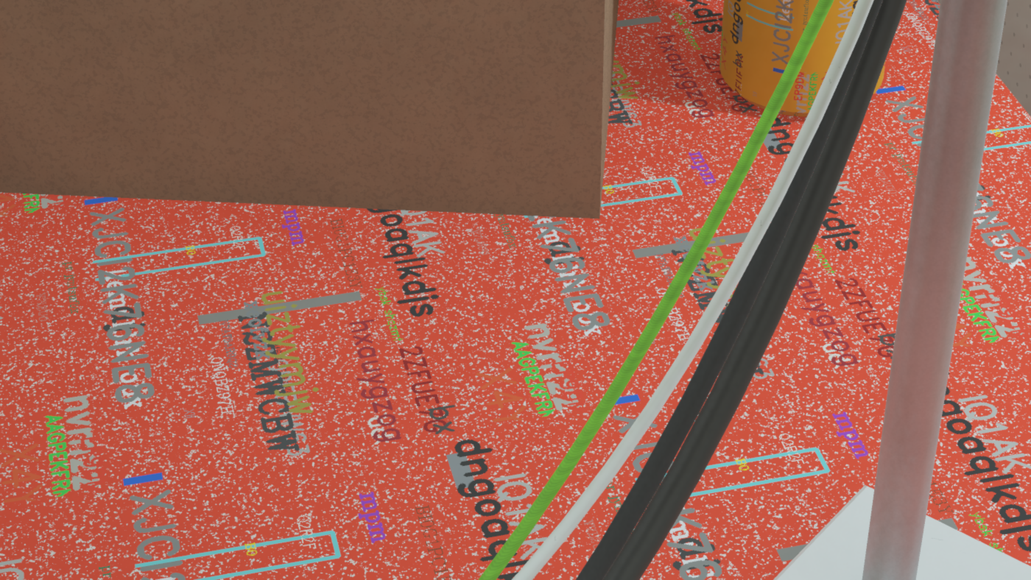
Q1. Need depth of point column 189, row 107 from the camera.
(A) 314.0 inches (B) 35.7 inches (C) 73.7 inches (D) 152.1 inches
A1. (B)

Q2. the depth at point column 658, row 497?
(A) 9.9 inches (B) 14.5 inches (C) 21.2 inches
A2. (C)

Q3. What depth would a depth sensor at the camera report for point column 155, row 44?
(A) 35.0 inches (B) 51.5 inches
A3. (A)

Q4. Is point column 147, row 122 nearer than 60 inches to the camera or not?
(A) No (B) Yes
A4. (B)

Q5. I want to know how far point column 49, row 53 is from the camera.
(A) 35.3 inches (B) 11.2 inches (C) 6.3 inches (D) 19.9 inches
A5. (A)

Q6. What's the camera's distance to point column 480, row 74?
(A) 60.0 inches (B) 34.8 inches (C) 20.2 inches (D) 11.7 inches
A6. (B)

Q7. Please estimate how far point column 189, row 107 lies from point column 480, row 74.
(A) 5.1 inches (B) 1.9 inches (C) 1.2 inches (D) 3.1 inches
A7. (A)

